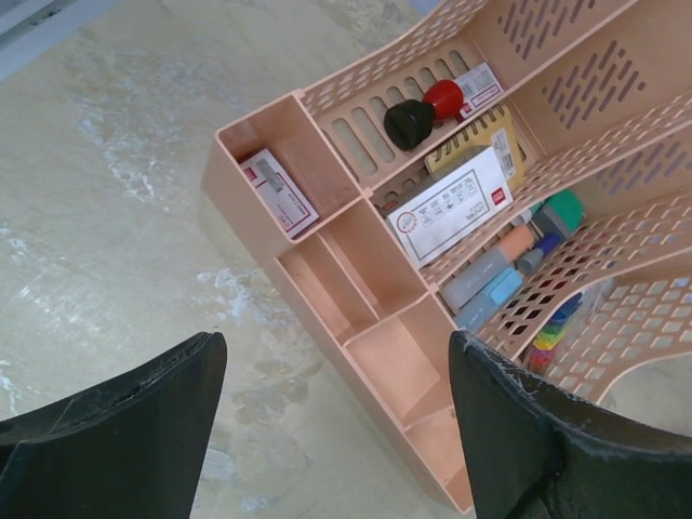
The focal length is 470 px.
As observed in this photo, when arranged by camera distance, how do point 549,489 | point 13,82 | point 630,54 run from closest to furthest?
point 549,489 → point 13,82 → point 630,54

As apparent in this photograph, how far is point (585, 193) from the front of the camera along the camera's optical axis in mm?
475

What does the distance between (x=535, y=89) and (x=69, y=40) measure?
0.405 meters

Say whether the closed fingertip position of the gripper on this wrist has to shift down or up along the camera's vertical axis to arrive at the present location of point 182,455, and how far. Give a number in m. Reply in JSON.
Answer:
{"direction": "down", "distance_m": 0.021}

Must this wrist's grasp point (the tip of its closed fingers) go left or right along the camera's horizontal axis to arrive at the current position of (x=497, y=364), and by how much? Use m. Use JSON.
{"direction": "right", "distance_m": 0.039}

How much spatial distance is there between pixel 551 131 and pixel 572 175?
0.454 ft

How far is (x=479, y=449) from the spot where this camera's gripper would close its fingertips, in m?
0.055

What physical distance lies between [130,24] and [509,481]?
1.338 ft

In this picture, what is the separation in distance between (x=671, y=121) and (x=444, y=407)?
0.248 meters

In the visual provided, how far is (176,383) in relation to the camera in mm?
107

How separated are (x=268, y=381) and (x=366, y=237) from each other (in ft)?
0.430

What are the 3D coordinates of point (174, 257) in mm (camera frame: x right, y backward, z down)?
(-126, -344, -1)

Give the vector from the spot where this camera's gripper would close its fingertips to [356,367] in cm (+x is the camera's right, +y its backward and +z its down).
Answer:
(1.1, -19.0, 5.2)

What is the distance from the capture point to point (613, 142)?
0.363 metres

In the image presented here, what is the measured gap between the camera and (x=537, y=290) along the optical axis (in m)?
0.411

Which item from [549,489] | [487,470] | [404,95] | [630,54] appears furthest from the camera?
[404,95]

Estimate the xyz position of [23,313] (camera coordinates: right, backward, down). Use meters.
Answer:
(-0.208, -0.303, 0.035)

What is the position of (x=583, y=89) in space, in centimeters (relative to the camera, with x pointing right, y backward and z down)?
(21.7, -41.6, -15.5)

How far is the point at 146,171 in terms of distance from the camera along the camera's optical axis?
348 mm

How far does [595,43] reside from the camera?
1.271ft

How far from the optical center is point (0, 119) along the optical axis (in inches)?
12.55

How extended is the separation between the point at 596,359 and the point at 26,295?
0.447 metres

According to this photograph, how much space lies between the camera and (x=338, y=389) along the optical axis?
1.221 ft

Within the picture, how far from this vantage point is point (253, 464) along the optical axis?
1.106ft

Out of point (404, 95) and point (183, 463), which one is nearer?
point (183, 463)

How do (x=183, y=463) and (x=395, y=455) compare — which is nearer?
(x=183, y=463)

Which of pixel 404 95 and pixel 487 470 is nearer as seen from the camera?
pixel 487 470
